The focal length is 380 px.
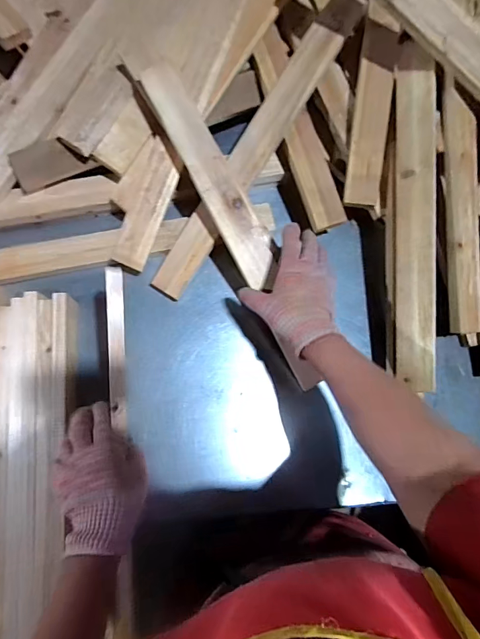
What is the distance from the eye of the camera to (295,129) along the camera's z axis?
637mm

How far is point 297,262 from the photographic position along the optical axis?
1.747 ft

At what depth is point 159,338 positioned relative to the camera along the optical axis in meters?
0.601

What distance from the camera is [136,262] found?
0.593 meters

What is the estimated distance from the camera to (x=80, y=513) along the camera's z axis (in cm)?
39.4

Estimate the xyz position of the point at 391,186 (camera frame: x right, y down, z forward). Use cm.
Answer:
(23.3, -20.1, 62.6)

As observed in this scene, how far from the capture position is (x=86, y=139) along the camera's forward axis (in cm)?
56.3

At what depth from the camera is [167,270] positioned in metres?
0.601

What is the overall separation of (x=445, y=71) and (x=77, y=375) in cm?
69.3

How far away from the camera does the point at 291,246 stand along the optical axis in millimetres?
546

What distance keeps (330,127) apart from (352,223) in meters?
0.155

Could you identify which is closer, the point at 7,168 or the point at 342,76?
the point at 7,168

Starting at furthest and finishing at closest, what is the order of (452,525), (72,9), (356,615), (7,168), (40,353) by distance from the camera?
(72,9)
(7,168)
(40,353)
(452,525)
(356,615)

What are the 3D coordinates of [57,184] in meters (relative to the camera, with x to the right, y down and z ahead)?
(-0.284, -0.207, 0.611)

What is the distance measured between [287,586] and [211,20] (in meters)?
0.710

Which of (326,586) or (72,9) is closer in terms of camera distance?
(326,586)

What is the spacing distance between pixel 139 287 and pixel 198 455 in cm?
27.9

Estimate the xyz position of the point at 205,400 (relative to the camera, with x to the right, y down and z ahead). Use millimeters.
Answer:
(-55, 130, 587)

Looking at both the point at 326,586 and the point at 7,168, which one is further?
the point at 7,168

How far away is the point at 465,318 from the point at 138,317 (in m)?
0.514

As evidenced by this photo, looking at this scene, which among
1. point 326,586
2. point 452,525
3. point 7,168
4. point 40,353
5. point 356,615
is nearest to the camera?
point 356,615

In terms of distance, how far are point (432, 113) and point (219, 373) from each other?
1.606 ft

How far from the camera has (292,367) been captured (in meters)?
0.605
